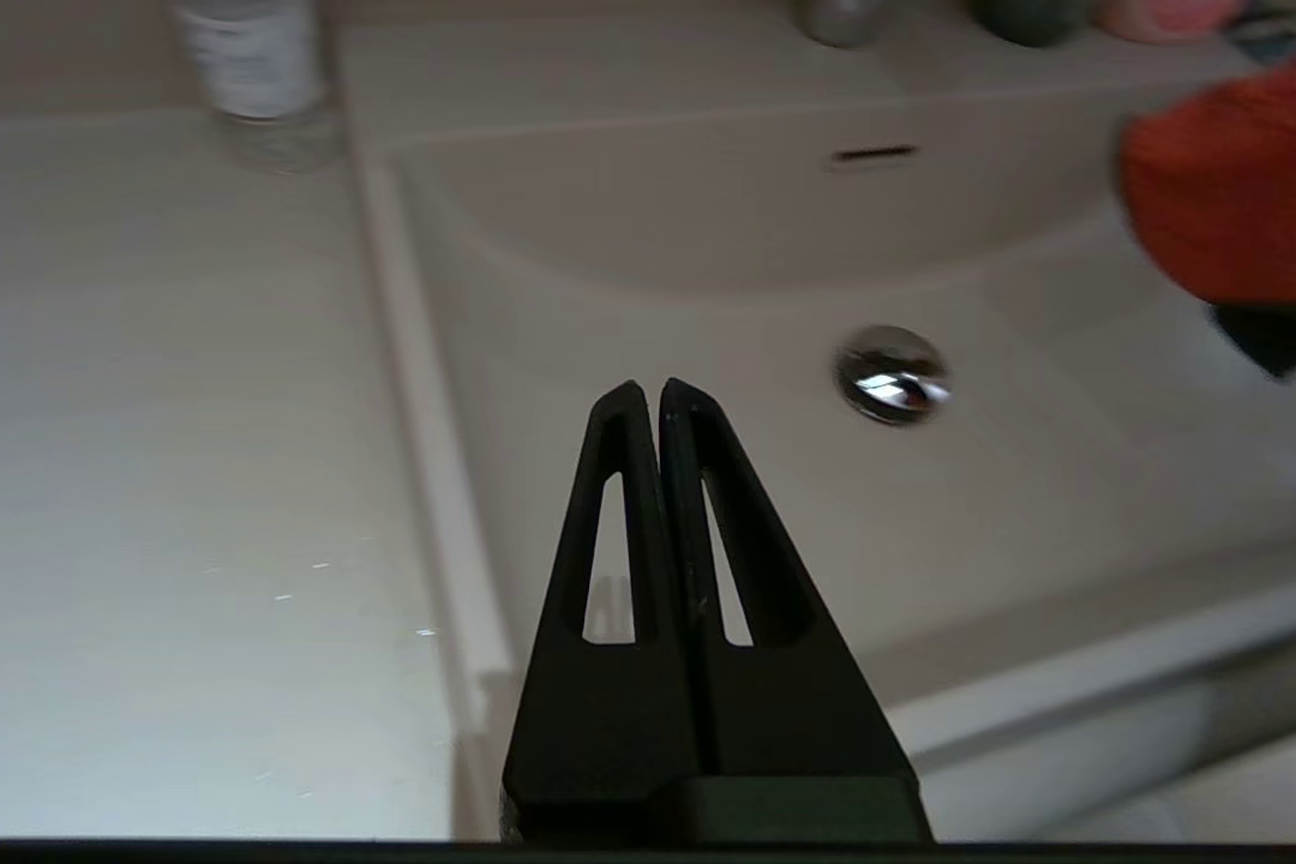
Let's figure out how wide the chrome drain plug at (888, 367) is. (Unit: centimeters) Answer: 6.8
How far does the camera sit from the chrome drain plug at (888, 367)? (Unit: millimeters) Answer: 476
